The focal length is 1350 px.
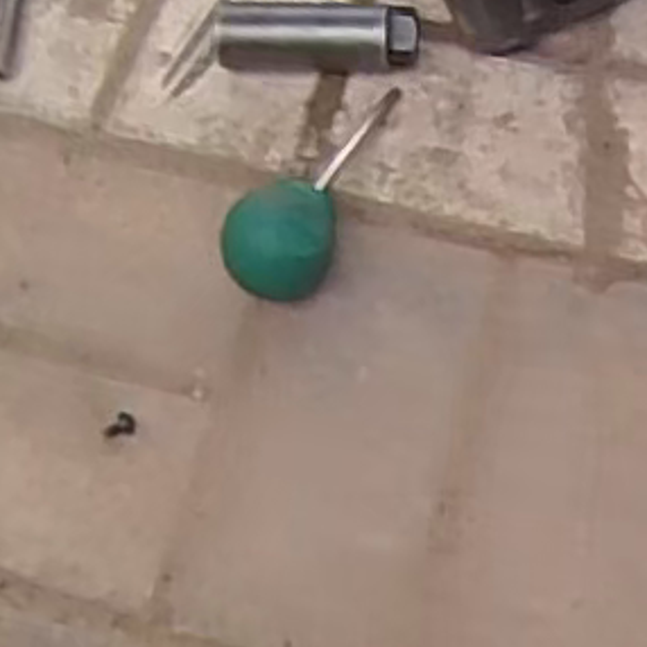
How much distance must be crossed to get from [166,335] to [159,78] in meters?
0.125

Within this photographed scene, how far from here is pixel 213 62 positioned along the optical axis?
61.4cm

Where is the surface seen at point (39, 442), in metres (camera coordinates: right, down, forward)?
(-0.116, 0.048, 0.564)

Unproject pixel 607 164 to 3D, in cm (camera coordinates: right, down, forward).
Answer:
(12.5, -7.0, 58.5)

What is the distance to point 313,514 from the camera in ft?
1.790

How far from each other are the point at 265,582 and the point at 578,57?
269mm

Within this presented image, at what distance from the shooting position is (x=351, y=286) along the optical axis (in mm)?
572

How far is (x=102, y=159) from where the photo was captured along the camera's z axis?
1.989 feet

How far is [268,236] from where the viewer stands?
543 millimetres

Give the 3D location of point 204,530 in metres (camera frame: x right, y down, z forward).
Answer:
(-0.047, 0.082, 0.548)

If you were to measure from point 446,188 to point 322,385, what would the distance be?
10.3cm

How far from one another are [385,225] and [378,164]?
0.030 meters

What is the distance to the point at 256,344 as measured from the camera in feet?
1.877

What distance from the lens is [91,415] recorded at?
0.566m

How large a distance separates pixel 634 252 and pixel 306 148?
152mm

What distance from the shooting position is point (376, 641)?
524 millimetres

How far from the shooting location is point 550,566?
20.75 inches

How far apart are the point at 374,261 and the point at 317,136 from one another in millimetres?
67
